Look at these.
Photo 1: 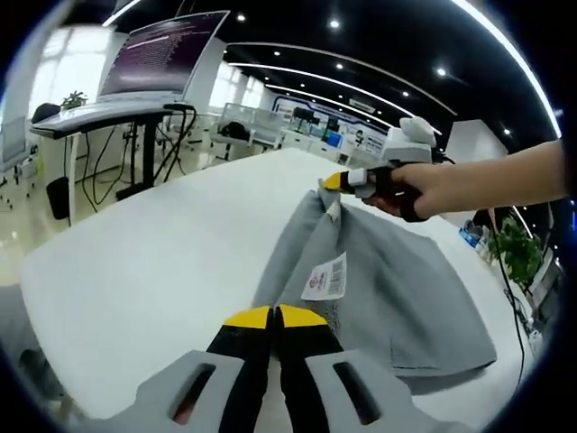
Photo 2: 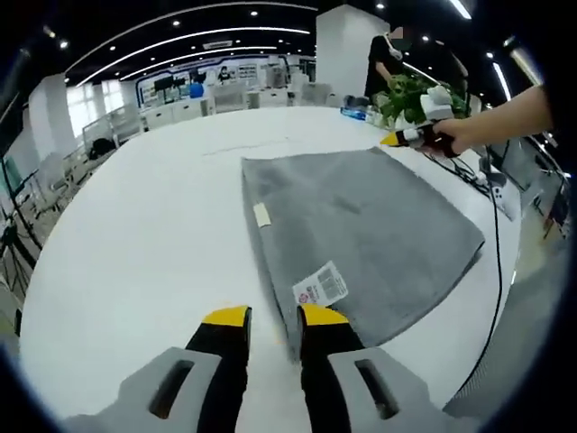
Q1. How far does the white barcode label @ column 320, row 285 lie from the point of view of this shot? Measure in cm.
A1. roughly 14.7cm

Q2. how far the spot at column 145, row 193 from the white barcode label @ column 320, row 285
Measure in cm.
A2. roughly 34.5cm

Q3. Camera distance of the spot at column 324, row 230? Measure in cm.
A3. roughly 22.8cm

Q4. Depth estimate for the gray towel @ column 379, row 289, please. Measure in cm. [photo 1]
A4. roughly 17.7cm

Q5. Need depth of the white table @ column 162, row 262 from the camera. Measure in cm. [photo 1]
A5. roughly 14.1cm

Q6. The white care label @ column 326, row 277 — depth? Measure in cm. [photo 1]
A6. roughly 13.6cm

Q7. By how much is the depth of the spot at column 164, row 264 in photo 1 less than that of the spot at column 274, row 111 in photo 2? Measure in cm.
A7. 70.3cm

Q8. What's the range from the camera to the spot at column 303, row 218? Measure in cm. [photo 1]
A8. roughly 27.8cm

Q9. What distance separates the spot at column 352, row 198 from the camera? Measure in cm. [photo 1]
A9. roughly 47.4cm

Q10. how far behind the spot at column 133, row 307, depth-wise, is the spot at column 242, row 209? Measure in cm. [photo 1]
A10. roughly 16.5cm

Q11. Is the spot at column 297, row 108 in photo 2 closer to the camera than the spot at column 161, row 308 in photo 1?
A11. nope

